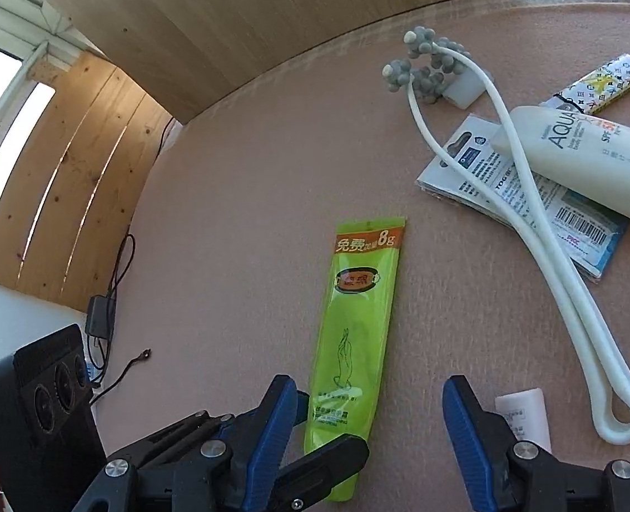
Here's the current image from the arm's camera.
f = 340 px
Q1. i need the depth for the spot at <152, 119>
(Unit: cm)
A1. 60.0 centimeters

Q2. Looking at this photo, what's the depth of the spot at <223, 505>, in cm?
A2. 5.8 centimeters

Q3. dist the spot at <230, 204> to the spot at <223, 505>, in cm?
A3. 29.5 centimeters

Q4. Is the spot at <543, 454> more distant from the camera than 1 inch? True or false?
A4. True

